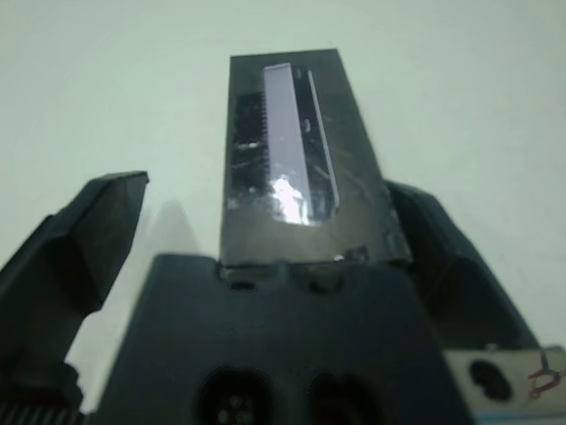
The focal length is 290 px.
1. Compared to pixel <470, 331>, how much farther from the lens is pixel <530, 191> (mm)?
approx. 92 mm
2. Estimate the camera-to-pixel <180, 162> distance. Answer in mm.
approx. 167 mm
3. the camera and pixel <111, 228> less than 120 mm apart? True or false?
true
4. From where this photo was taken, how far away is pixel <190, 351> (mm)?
approx. 43 mm
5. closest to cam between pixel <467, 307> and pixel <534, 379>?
pixel <534, 379>
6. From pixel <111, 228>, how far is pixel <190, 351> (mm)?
approx. 60 mm
